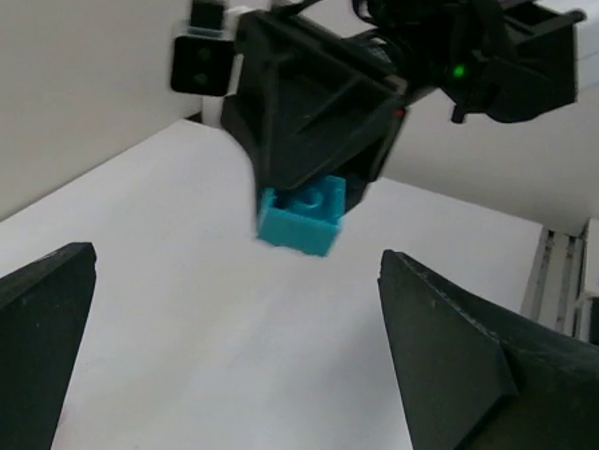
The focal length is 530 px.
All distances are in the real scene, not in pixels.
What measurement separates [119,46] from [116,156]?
19.9cm

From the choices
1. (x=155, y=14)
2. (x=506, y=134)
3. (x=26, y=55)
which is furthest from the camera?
(x=155, y=14)

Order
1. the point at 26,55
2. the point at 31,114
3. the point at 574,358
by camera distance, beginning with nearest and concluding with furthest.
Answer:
the point at 574,358 < the point at 26,55 < the point at 31,114

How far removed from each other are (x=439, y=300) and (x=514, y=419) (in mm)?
33

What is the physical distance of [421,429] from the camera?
0.382ft

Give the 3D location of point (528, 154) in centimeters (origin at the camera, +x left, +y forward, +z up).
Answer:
(-35.0, 83.0, 10.9)

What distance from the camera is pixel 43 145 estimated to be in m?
0.783

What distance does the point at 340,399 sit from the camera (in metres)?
0.548

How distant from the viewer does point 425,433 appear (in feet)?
0.372

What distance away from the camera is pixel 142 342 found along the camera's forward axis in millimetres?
586

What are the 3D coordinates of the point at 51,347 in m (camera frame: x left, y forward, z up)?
(0.058, 0.118, -0.028)

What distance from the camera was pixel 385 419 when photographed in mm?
532

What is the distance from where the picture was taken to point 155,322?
0.612m

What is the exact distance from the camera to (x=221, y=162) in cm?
92.9

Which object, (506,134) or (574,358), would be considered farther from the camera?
(506,134)

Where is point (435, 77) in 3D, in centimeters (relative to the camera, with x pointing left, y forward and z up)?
(-8.6, 33.8, 9.4)

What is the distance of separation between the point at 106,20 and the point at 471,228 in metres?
0.655

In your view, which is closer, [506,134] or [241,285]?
[241,285]

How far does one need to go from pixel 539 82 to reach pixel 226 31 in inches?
7.65

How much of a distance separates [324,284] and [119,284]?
0.263 m

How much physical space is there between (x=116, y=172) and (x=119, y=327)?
0.368 m

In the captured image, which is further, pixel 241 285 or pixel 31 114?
pixel 31 114

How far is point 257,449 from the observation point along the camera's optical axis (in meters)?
0.495
